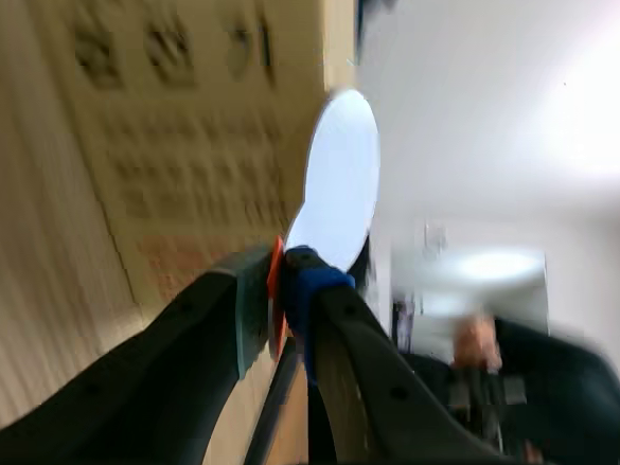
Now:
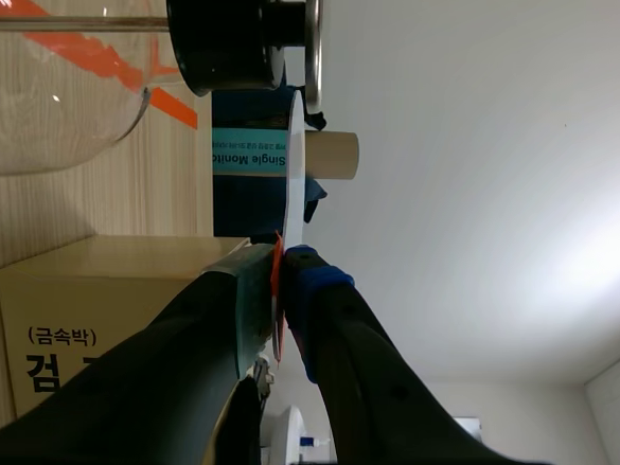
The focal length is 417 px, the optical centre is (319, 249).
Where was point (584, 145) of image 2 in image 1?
out of view
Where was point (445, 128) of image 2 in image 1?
out of view
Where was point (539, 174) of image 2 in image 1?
out of view
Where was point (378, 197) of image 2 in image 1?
out of view
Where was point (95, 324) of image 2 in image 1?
out of view
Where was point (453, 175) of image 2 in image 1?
out of view
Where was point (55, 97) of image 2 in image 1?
out of view
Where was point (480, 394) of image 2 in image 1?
[550, 231]
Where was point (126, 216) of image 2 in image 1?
out of view
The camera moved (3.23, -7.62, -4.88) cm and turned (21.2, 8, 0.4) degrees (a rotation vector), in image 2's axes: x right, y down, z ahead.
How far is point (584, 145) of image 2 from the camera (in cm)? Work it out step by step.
In image 1: out of view, so can't triangulate
Estimated depth ≈ 108.8 cm
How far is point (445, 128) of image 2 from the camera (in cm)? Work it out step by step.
In image 1: out of view, so can't triangulate
Estimated depth ≈ 108.1 cm
